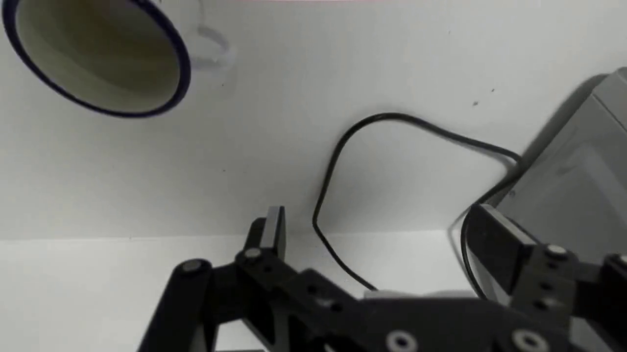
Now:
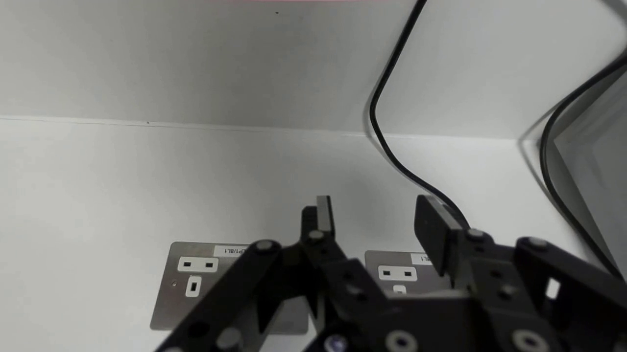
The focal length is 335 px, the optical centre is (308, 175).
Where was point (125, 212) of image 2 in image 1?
[111, 326]
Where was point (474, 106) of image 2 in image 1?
[399, 212]
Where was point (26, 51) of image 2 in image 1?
[28, 202]
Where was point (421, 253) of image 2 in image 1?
hidden
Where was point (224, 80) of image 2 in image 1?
[189, 209]
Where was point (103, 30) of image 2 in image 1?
[89, 187]
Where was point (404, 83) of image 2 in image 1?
[336, 202]
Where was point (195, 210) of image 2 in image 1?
hidden
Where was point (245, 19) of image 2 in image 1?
[199, 175]
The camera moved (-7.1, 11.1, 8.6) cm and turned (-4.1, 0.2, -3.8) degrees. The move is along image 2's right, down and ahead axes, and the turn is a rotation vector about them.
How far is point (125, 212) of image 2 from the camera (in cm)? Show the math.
In image 1: (111, 326)
Lens distortion: small
Corrected for the turn = (111, 326) rotated by (4.1, -0.2, 3.8) degrees = (106, 285)
Shift in y = 285 − 212 = 73 px
Pixels from centre = 285 − 175 = 110 px
Depth = (focal length × move down − pixels from centre × move ahead) / shift = (335 × 11.1 − 110 × 8.6) / 73 = (3718.5 − 946) / 73 = 2772.5 / 73 = 38.0 cm
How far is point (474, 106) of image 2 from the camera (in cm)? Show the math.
In image 1: (399, 212)
Lens distortion: small
Corrected for the turn = (399, 212) rotated by (4.1, -0.2, 3.8) degrees = (395, 194)
Shift in y = 194 − 106 = 88 px
Pixels from centre = 194 − 175 = 19 px
Depth = (focal length × move down − pixels from centre × move ahead) / shift = (335 × 11.1 − 19 × 8.6) / 88 = (3718.5 − 163.4) / 88 = 3555.1 / 88 = 40.4 cm
